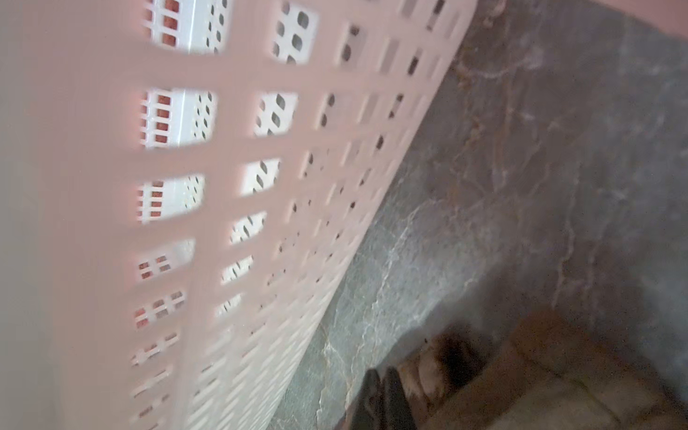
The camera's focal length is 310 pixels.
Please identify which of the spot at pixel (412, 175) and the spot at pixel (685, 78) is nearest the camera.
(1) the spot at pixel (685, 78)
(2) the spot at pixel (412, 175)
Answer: (1) the spot at pixel (685, 78)
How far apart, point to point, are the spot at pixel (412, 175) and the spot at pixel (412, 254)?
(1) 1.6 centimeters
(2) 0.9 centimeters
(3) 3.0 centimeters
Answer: (3) 3.0 centimeters
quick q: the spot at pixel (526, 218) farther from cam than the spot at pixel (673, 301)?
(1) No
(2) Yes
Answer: (2) Yes
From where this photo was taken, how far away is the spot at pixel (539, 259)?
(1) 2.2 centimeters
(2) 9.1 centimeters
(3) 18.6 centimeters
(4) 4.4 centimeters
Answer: (2) 9.1 centimeters
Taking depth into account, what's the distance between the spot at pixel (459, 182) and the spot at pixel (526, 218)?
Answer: 2.4 centimeters
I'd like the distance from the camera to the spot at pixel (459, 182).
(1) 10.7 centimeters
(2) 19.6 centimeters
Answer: (1) 10.7 centimeters
